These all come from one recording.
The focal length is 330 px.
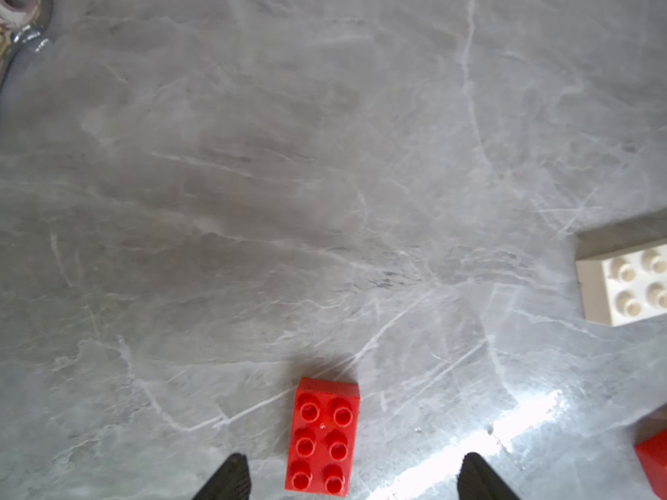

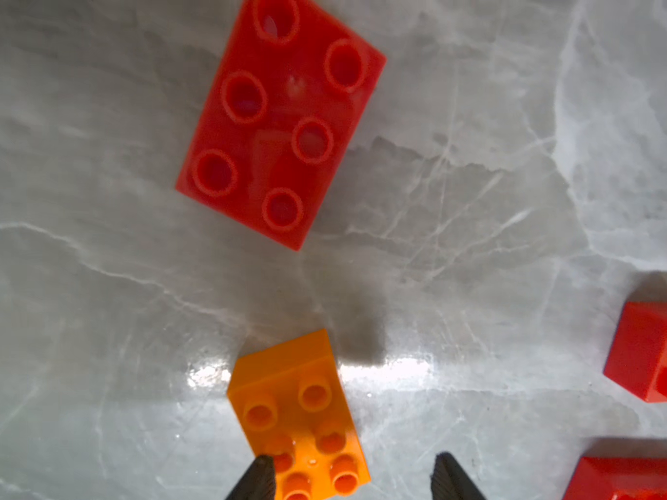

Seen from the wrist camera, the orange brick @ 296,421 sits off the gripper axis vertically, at 1.0 centimeters up.
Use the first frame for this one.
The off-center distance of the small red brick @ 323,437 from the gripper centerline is 1.4 centimeters left.
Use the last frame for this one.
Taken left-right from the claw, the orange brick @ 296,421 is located 1.7 centimeters left.
